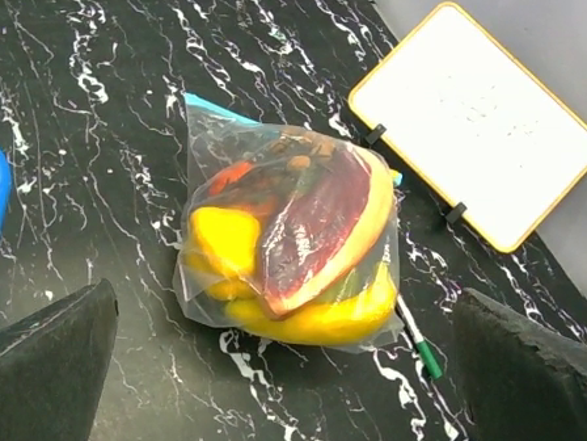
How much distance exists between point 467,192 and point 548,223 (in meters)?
0.19

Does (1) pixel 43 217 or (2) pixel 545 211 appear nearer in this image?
(1) pixel 43 217

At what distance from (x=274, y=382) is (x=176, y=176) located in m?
0.24

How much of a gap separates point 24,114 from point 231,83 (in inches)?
10.00

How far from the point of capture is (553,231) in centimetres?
83.9

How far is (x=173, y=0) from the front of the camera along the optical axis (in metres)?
0.74

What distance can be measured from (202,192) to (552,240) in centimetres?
55.1

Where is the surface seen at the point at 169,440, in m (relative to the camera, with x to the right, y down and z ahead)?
(-0.101, 0.180, 0.462)

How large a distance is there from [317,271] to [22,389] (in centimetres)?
38.6

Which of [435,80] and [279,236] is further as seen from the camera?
[435,80]

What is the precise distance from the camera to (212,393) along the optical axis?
0.50 metres

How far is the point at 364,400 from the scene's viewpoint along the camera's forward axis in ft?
1.84

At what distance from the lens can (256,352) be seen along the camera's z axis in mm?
537

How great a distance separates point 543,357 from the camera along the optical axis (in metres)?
0.09

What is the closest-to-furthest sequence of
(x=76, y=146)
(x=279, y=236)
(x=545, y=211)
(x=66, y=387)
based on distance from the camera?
(x=66, y=387) < (x=279, y=236) < (x=76, y=146) < (x=545, y=211)

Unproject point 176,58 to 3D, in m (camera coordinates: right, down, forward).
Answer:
(-0.143, -0.198, 0.692)

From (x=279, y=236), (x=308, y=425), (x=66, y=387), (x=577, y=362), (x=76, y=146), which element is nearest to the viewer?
(x=577, y=362)

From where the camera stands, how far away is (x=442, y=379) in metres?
0.62

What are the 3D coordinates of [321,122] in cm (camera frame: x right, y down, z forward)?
(3.7, -12.9, 75.0)

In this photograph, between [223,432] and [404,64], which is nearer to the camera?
[223,432]

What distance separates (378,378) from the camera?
58.2cm

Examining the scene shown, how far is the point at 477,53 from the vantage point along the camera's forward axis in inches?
30.01

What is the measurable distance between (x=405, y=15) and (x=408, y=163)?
14.77 inches
